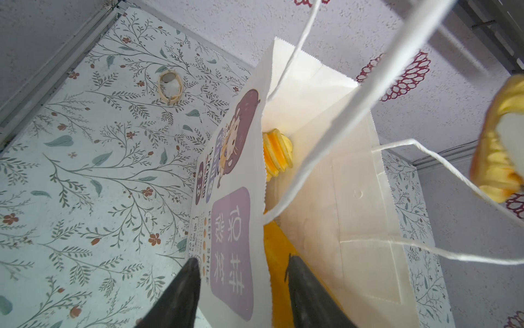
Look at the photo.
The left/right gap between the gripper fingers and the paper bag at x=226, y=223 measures 1.4 centimeters to the left.
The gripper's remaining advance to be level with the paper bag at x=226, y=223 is 4.5 centimeters.
